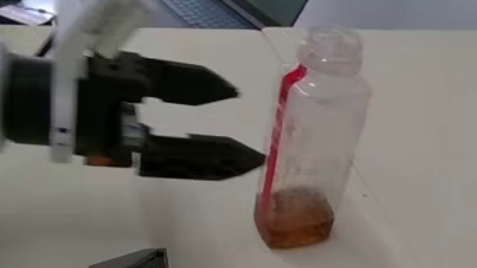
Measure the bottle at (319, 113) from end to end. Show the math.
Real size ~ 15.5 cm
Edge pixels: (288, 247), (340, 28)
Apparent size = sqrt((340 - 288)**2 + (247 - 28)**2) = 225 px
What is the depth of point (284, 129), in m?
0.341
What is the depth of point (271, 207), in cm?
37.9
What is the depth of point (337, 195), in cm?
38.9
